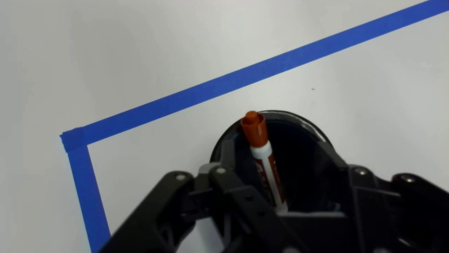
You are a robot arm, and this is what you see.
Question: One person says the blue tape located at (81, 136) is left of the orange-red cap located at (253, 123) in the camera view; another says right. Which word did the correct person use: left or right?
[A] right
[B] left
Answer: B

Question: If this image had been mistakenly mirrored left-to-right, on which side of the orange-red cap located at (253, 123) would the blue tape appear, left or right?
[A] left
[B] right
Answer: B

